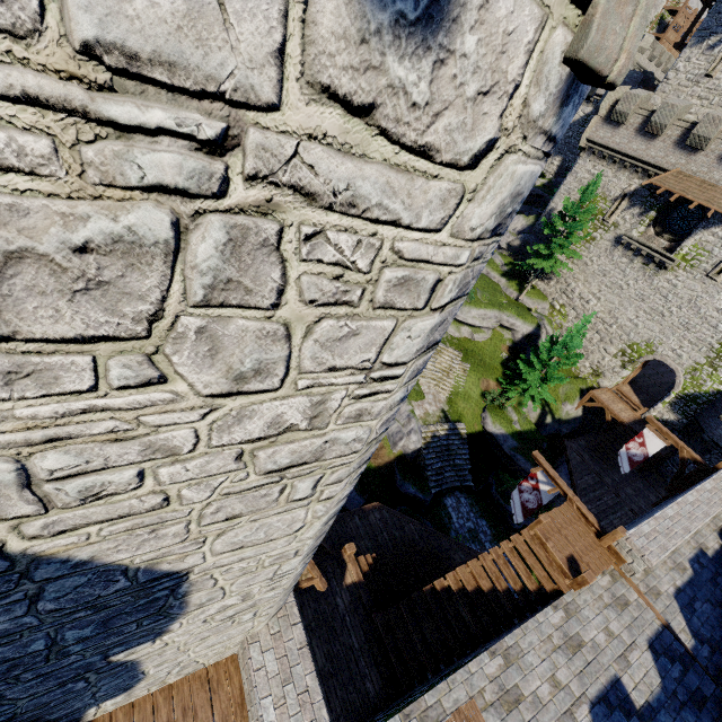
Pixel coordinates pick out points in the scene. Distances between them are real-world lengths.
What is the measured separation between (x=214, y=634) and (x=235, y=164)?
20.8 ft

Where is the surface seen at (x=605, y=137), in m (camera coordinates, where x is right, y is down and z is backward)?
(19.20, -17.60, -28.38)

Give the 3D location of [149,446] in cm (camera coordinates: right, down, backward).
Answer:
(-115, 46, -196)

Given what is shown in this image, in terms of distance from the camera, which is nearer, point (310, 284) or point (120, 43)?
point (120, 43)

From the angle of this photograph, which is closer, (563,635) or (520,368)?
(563,635)

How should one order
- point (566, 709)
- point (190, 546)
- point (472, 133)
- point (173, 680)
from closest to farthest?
point (472, 133) → point (190, 546) → point (173, 680) → point (566, 709)

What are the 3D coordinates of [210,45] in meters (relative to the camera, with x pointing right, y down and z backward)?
(-0.41, -0.86, -0.99)

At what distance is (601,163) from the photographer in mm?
28922

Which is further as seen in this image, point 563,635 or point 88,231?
point 563,635

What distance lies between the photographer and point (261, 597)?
16.1ft

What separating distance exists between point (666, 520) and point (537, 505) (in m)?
3.84

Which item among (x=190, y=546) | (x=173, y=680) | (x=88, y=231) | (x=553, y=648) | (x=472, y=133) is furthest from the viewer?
(x=553, y=648)

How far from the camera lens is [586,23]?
136cm

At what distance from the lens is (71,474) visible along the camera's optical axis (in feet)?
6.11

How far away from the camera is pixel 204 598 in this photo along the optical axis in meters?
3.99

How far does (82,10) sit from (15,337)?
104cm

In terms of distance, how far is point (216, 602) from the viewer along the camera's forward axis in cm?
427

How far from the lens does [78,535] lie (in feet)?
7.35

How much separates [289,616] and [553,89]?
8.01 m

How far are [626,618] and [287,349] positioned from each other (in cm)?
1327

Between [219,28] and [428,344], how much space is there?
198cm

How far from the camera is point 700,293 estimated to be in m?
24.5

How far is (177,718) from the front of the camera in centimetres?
592
